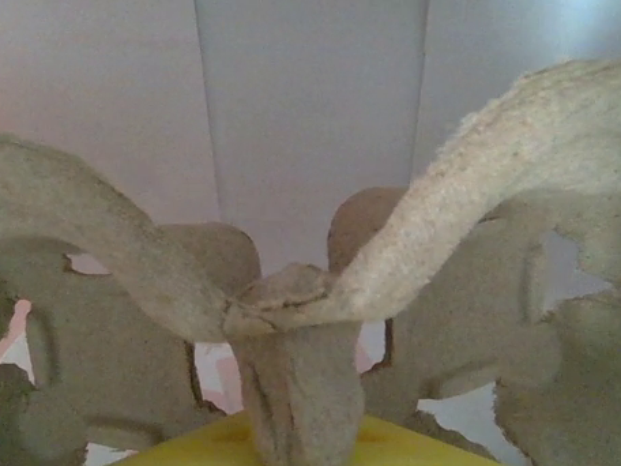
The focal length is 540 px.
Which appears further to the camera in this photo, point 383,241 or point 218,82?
point 218,82

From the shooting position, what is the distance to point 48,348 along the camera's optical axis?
0.099 metres

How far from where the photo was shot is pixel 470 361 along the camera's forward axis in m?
0.108

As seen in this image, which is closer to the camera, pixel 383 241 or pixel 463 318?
pixel 383 241

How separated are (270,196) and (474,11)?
0.080 meters

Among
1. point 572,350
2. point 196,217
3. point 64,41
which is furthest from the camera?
point 196,217

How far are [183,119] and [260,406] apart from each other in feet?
0.385

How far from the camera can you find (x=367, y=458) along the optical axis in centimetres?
7.0

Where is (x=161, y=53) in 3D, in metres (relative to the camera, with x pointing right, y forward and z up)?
(-0.044, 0.154, 0.052)

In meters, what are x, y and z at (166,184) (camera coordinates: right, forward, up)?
(-0.047, 0.171, 0.016)

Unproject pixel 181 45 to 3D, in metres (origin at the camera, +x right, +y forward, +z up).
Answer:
(-0.037, 0.153, 0.054)

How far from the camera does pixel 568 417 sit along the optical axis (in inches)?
4.67

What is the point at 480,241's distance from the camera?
0.325 feet

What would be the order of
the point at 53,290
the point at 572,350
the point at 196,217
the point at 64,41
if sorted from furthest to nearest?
the point at 196,217 → the point at 64,41 → the point at 572,350 → the point at 53,290

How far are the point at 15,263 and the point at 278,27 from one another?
96 millimetres

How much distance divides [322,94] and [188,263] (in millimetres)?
110

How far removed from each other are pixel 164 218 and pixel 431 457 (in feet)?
0.423

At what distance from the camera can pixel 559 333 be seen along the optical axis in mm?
118

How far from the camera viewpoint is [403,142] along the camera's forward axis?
0.539 ft

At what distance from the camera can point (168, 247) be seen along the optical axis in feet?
0.194

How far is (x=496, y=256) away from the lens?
0.334ft
